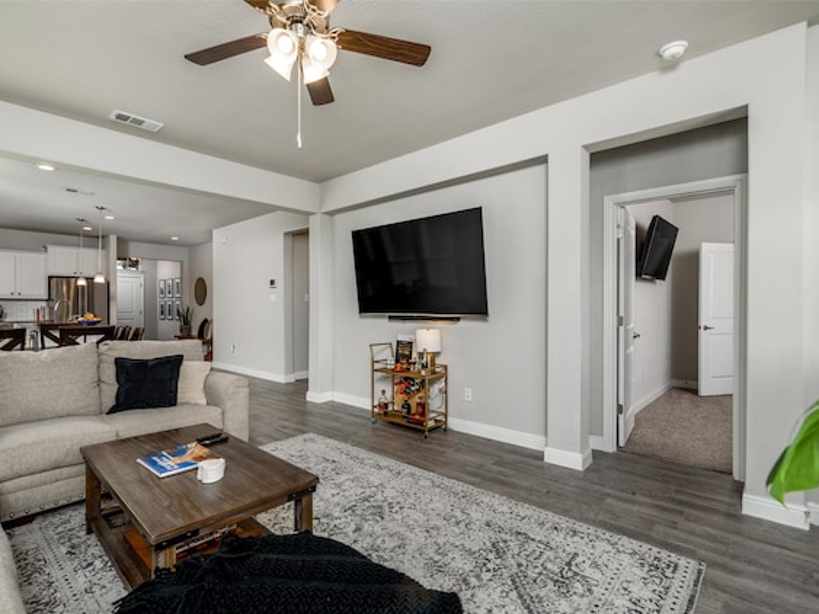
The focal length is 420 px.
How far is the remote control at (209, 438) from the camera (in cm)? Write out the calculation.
Edges: (197, 443), (226, 435)
Actual span across the line of sight ≈ 17.6 cm
Span in pixels = √((226 - 197)² + (443 - 435)²) = 30 px
Depth = focal length · actual span / span in pixels = 420 · 17.6 / 30 = 246.4 cm
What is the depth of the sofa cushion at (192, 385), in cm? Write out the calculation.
Edges: (194, 360), (194, 404)
Actual span across the line of sight ≈ 35.6 cm
Span in pixels = 404 - 360 = 44 px
Depth = focal length · actual span / span in pixels = 420 · 35.6 / 44 = 339.8 cm
